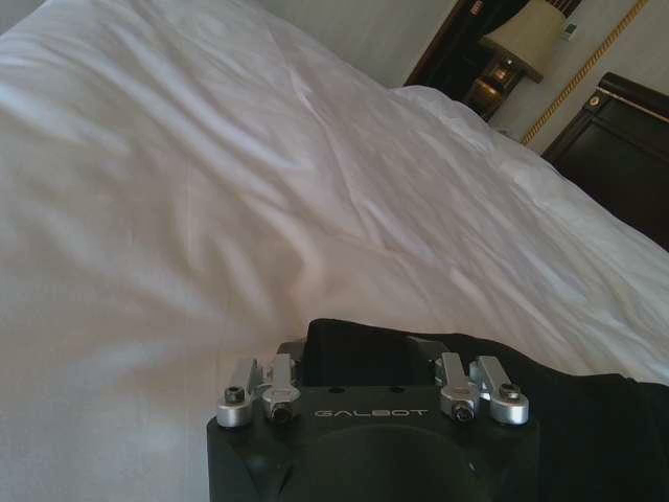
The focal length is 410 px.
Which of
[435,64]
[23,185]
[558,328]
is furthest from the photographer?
[435,64]

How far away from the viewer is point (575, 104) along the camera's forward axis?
2.246 meters

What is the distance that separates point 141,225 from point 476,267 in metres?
0.383

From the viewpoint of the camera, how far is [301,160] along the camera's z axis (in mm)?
405

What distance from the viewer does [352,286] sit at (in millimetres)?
260

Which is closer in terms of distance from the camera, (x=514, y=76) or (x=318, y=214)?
(x=318, y=214)

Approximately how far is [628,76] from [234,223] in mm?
2515

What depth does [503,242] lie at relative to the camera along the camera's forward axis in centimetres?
63.4

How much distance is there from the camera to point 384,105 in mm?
1014

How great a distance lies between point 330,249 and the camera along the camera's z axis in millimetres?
284

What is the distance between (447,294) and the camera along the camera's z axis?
337mm

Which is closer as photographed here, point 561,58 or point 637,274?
point 637,274

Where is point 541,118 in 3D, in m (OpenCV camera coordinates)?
(1.199, -0.809, 2.397)

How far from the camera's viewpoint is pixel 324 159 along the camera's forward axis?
0.427 meters

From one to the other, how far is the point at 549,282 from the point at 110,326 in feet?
2.140

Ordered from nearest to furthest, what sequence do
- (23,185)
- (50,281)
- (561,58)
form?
(50,281), (23,185), (561,58)

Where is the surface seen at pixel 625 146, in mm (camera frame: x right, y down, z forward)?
(1377, -526, 1952)

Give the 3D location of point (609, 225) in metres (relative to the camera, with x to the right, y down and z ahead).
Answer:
(0.662, -0.077, 0.993)

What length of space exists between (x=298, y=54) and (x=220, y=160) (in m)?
0.636

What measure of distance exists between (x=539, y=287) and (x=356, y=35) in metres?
3.250

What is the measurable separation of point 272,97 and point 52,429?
45.6 cm

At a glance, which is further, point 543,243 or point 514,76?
point 514,76

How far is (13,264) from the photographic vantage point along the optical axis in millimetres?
153
